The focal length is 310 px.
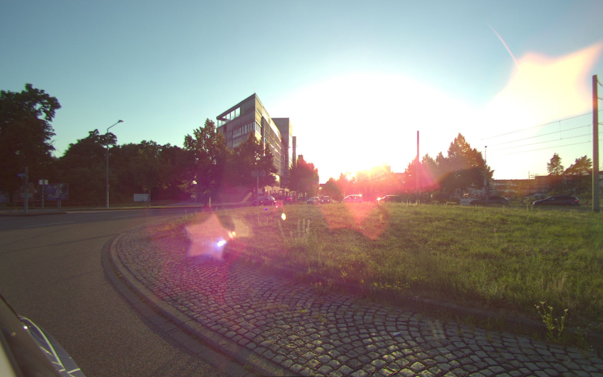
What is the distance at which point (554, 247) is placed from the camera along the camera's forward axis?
6376 millimetres

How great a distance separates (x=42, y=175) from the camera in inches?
1713

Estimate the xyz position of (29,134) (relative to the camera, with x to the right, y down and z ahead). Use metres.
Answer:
(-33.20, -6.38, 38.85)

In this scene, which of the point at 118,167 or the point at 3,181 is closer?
the point at 3,181

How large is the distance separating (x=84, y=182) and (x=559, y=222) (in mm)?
59258

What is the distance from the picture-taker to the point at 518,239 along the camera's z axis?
742 centimetres

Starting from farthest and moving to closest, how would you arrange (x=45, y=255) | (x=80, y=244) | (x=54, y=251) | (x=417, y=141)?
(x=417, y=141)
(x=80, y=244)
(x=54, y=251)
(x=45, y=255)

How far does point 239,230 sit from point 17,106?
151 ft

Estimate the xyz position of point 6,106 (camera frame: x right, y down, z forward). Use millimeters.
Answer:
(-35545, -9680, 38400)

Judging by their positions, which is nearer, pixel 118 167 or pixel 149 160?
pixel 149 160

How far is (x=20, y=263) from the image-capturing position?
22.1 ft

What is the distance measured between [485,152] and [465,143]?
40.2ft

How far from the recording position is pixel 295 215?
15474 millimetres

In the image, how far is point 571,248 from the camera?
242 inches

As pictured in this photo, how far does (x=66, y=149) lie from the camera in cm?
6133

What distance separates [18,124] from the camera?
36876 mm

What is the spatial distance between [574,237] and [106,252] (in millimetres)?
11736

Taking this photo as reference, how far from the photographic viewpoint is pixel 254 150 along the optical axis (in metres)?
53.0

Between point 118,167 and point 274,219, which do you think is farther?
point 118,167

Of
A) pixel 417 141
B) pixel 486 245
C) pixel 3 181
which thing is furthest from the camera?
pixel 3 181

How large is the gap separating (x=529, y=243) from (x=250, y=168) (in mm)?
47632

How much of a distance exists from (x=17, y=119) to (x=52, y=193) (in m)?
11.9

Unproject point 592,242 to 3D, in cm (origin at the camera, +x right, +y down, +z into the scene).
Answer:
(651, 117, 690)
